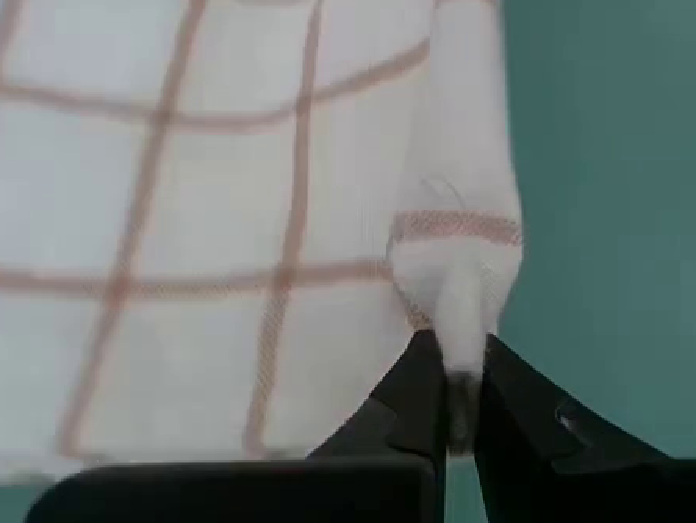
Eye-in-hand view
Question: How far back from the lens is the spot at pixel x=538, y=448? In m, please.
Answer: 0.058

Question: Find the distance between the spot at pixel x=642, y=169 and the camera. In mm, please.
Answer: 231

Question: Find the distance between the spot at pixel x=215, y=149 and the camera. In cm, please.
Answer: 19.6

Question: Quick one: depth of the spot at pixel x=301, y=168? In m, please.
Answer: 0.195

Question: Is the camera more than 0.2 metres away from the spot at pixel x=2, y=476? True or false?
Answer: false

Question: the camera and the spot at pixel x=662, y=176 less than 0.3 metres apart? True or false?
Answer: true

